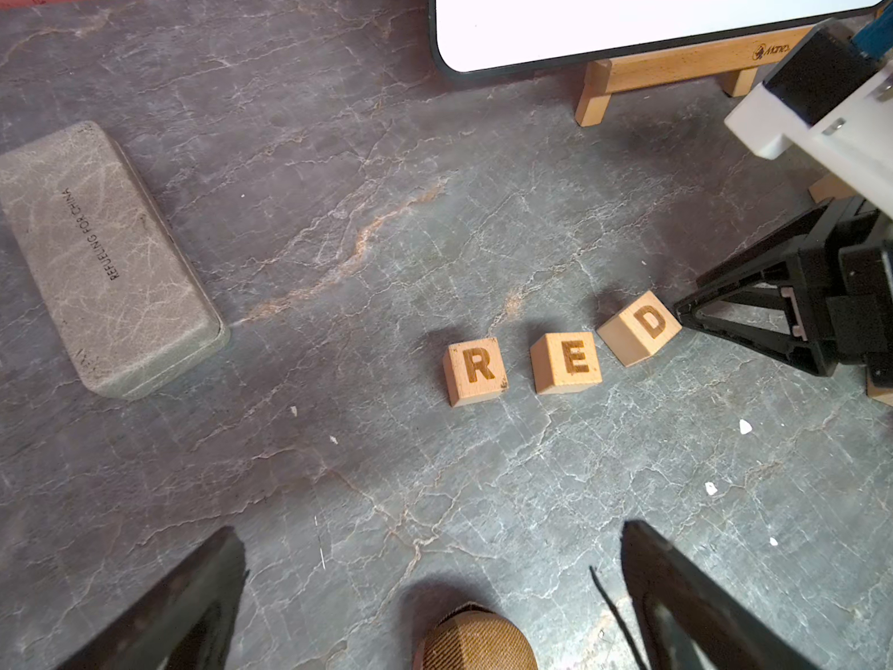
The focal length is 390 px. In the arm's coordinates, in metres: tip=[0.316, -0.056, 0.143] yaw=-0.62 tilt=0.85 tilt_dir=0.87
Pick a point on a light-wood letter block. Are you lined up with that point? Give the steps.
Light-wood letter block: at (476, 378)
Going straight down, the gripper lands at: (412, 511)
Gap right in the picture: about 0.035 m
Gap up in the picture: about 0.065 m
Picture right, in the arm's axes = (cos(yaw), sin(yaw)) = (cos(-0.62), sin(-0.62)) = (0.814, -0.581)
Picture up, in the arm's axes = (-sin(yaw), cos(yaw)) = (0.581, 0.814)
Move = gap right * picture right + gap up * picture up = 0.035 * (0.814, -0.581) + 0.065 * (0.581, 0.814) = (0.066, 0.033) m
Goal = tip + move = (0.316, -0.056) + (0.066, 0.033) = (0.382, -0.023) m
Distance to move = sqrt(0.066^2 + 0.033^2) = 0.074 m
Lined up (within 0.02 m)? 0.074 >= 0.02, so no
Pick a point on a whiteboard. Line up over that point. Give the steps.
Whiteboard: at (495, 26)
Going straight down, the gripper lands at: (412, 511)
Gap right in the picture: about 0.047 m
Gap up in the picture: about 0.267 m
Picture right, in the arm's axes = (cos(yaw), sin(yaw)) = (cos(-0.62), sin(-0.62)) = (0.814, -0.581)
Picture up, in the arm's axes = (-sin(yaw), cos(yaw)) = (0.581, 0.814)
Move = gap right * picture right + gap up * picture up = 0.047 * (0.814, -0.581) + 0.267 * (0.581, 0.814) = (0.193, 0.190) m
Goal = tip + move = (0.316, -0.056) + (0.193, 0.190) = (0.509, 0.134) m
Distance to move = sqrt(0.193^2 + 0.190^2) = 0.271 m
Already lined up (within 0.02 m)? 0.271 >= 0.02, so no
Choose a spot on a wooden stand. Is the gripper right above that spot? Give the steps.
Wooden stand: at (731, 60)
Going straight down, the gripper lands at: (412, 511)
Gap right in the picture: about 0.237 m
Gap up in the picture: about 0.293 m
Picture right, in the arm's axes = (cos(yaw), sin(yaw)) = (cos(-0.62), sin(-0.62)) = (0.814, -0.581)
Picture up, in the arm's axes = (-sin(yaw), cos(yaw)) = (0.581, 0.814)
Move = gap right * picture right + gap up * picture up = 0.237 * (0.814, -0.581) + 0.293 * (0.581, 0.814) = (0.363, 0.101) m
Goal = tip + move = (0.316, -0.056) + (0.363, 0.101) = (0.679, 0.045) m
Distance to move = sqrt(0.363^2 + 0.101^2) = 0.377 m
Lined up (within 0.02 m)? 0.377 >= 0.02, so no
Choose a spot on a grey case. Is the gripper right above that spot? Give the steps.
Grey case: at (137, 319)
Going straight down, the gripper lands at: (412, 511)
Gap right in the picture: about -0.148 m
Gap up in the picture: about 0.091 m
Picture right, in the arm's axes = (cos(yaw), sin(yaw)) = (cos(-0.62), sin(-0.62)) = (0.814, -0.581)
Picture up, in the arm's axes = (-sin(yaw), cos(yaw)) = (0.581, 0.814)
Move = gap right * picture right + gap up * picture up = -0.148 * (0.814, -0.581) + 0.091 * (0.581, 0.814) = (-0.068, 0.160) m
Goal = tip + move = (0.316, -0.056) + (-0.068, 0.160) = (0.248, 0.104) m
Distance to move = sqrt((-0.068)^2 + 0.160^2) = 0.174 m
Lined up (within 0.02 m)? 0.174 >= 0.02, so no
